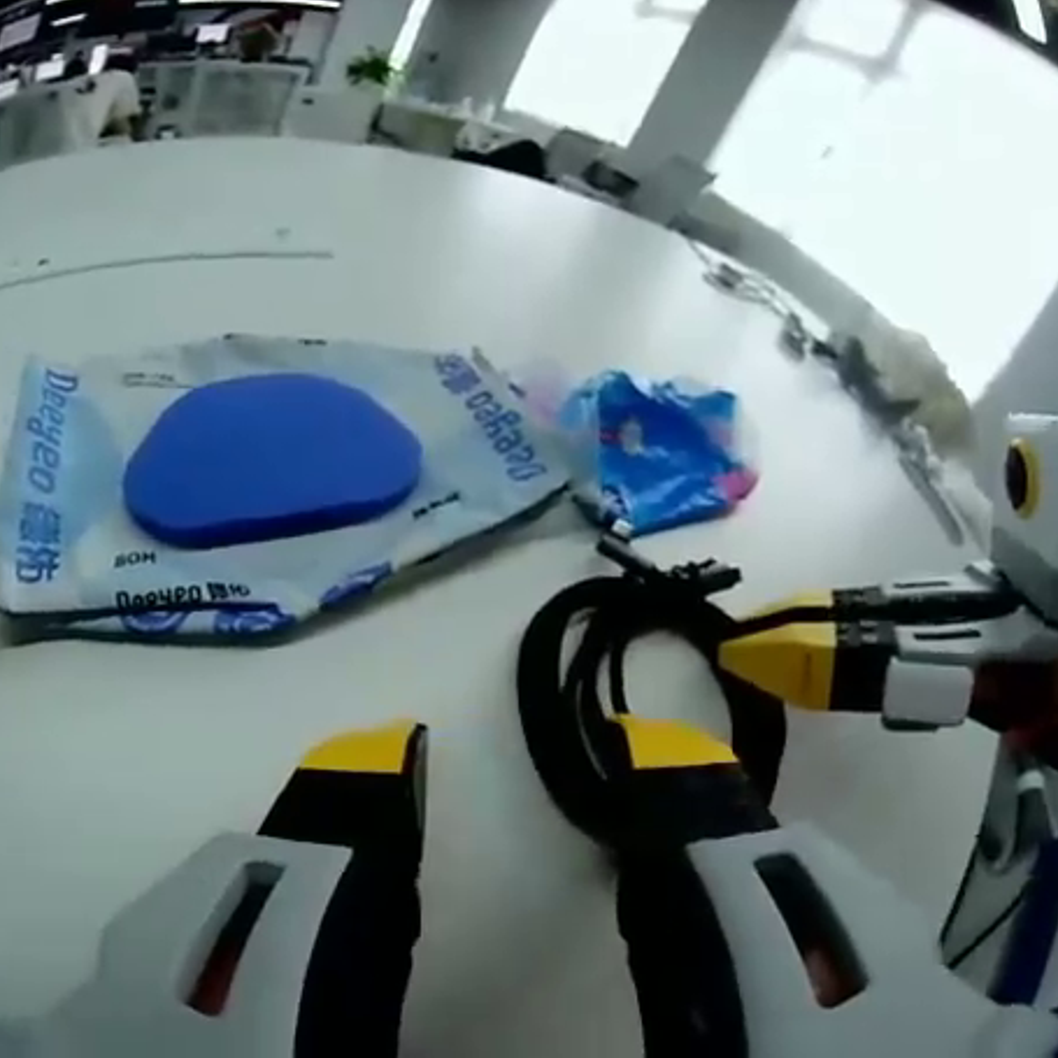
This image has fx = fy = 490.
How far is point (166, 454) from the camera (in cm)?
13.9
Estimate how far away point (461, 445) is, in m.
0.198
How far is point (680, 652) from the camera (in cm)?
18.1
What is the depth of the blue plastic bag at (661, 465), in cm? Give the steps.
Physical size ≈ 7.2 cm
Endpoints: (641, 380), (675, 525)
Size in pixels = √((675 - 641)² + (525 - 380)²) = 149 px
Depth = focal length × physical size / size in pixels = 490 × 7.2 / 149 = 23.7 cm
